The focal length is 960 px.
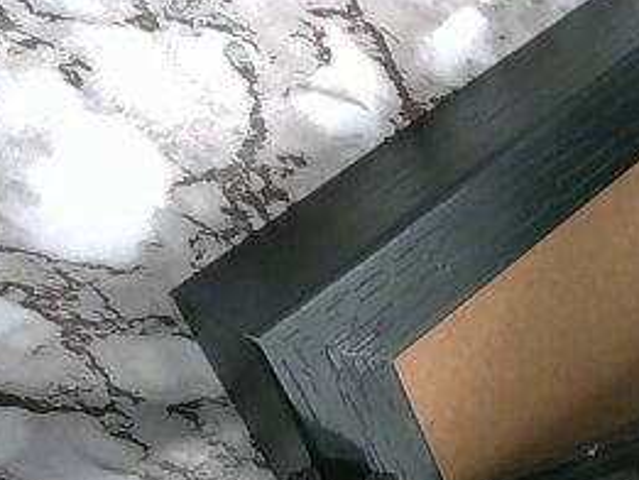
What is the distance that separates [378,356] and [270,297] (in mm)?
18

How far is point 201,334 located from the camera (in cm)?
15.0

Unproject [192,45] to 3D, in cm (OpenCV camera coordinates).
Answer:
(-1.8, -2.7, 14.3)

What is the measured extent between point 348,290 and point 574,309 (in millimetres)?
54

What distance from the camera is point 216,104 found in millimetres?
147

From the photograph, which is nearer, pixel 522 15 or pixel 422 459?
pixel 422 459

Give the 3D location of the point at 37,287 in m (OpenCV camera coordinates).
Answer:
(-0.039, 0.007, 0.138)

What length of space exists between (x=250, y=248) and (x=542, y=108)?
0.165 feet

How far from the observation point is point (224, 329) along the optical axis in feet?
0.451

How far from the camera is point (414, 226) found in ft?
0.459

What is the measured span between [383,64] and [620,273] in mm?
58

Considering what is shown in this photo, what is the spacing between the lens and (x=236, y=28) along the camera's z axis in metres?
0.147

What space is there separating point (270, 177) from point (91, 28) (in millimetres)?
35

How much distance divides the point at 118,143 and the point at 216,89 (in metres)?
0.017

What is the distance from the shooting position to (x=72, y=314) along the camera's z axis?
0.464 ft

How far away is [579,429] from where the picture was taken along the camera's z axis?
0.578 feet

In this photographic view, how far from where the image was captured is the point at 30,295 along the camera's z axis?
5.41 inches

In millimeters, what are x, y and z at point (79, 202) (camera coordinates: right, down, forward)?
(-33, -5, 139)

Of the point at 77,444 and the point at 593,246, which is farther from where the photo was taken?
the point at 593,246

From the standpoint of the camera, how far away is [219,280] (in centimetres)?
14.6

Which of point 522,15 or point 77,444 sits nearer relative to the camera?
point 77,444
